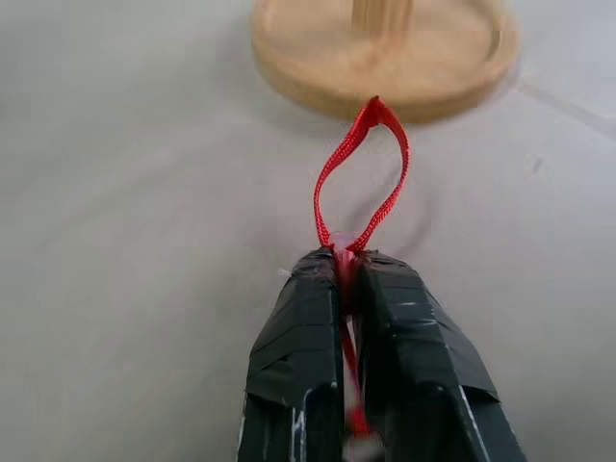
Tell me: the spot at (490,141) or the spot at (90,322), which is nearer the camera?
A. the spot at (90,322) B. the spot at (490,141)
Answer: A
How far from the camera would you say the spot at (156,390) is?
A. 101 mm B. 68 mm
Answer: A
From this vantage point, how far off is the spot at (275,215)?
A. 133 mm B. 291 mm
Answer: A
